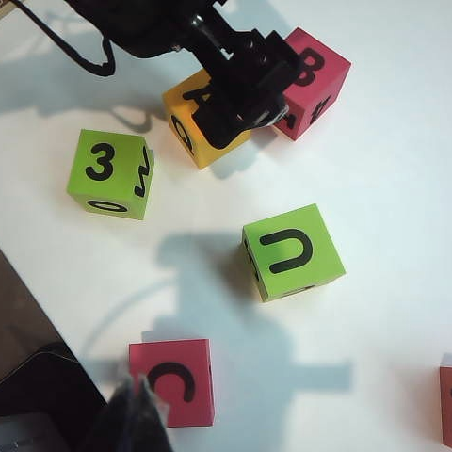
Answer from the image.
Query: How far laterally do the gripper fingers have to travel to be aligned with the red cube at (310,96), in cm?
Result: 10.2 cm to the right
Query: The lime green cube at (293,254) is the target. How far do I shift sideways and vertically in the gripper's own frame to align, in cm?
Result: 8.4 cm to the right, 8.3 cm down
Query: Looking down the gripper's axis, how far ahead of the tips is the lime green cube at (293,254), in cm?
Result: about 17.0 cm
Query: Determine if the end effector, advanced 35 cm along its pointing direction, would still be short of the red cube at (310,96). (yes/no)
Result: no
